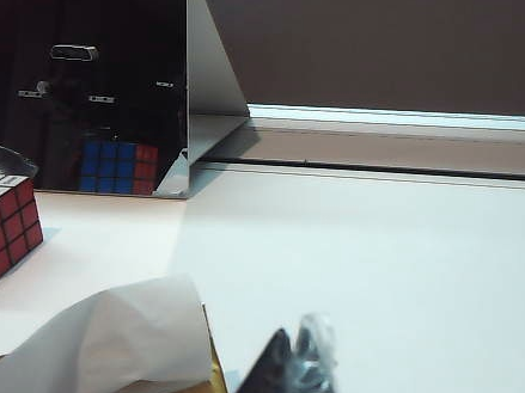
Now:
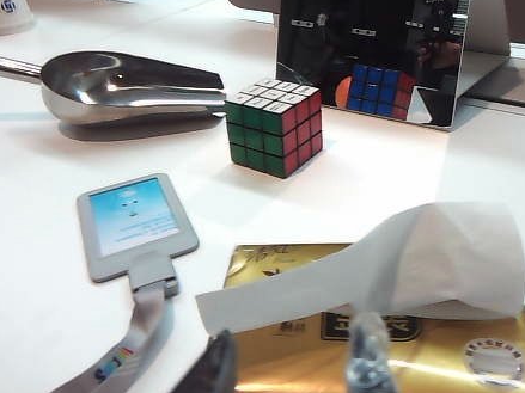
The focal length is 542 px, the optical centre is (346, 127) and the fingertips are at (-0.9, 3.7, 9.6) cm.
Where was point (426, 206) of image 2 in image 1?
[102, 293]
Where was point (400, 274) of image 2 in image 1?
[80, 369]
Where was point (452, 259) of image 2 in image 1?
[133, 341]
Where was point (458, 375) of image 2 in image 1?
out of view
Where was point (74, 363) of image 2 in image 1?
out of view
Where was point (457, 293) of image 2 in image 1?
[141, 373]
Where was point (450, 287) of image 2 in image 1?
[133, 369]
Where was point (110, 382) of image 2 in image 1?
out of view
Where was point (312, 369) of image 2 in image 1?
out of view
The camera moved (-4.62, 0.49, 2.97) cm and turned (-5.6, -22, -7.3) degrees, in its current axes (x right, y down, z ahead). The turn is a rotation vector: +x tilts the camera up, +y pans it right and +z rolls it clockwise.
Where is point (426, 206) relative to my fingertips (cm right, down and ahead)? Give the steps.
Match in image 1: (102, 293)
Lens distortion: small
Corrected for the turn = (102, 293) rotated by (5.6, 22, 7.3) degrees = (314, 208)
Shift in x = 314 - 426 = -112 px
Pixels from centre = 314 - 346 = -32 px
Depth = (focal length * move right - pixels from centre * move ahead) / shift = (542 * (-4.62) - (-32) * 2.97) / (-112) = (-2504.04 - (-95.04)) / (-112) = -2409 / (-112) = 21.5 cm
Right of the camera = (x - centre x) * depth / focal length = (426 - 346) * 21.5 / 542 = 3.2 cm
Down from the camera = (y - centre y) * depth / focal length = (206 - 127) * 21.5 / 542 = 3.1 cm
From the fingertips = (right, down, depth) - fingertips = (3.2, 3.1, 21.5) - (-0.9, 3.7, 9.6) = (4.1, -0.6, 11.9) cm
Between the fingers? no
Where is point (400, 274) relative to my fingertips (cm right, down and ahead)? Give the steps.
Match in image 1: (80, 369)
Lens distortion: small
Corrected for the turn = (80, 369) rotated by (5.6, 22, 7.3) degrees = (290, 268)
Shift in x = 290 - 400 = -110 px
Pixels from centre = 290 - 346 = -56 px
Depth = (focal length * move right - pixels from centre * move ahead) / shift = (542 * (-4.62) - (-56) * 2.97) / (-110) = (-2504.04 - (-166.32)) / (-110) = -2337.72 / (-110) = 21.3 cm
Right of the camera = (x - centre x) * depth / focal length = (400 - 346) * 21.3 / 542 = 2.1 cm
Down from the camera = (y - centre y) * depth / focal length = (274 - 127) * 21.3 / 542 = 5.8 cm
From the fingertips = (right, down, depth) - fingertips = (2.1, 5.8, 21.3) - (-0.9, 3.7, 9.6) = (3.0, 2.1, 11.7) cm
Between the fingers? no
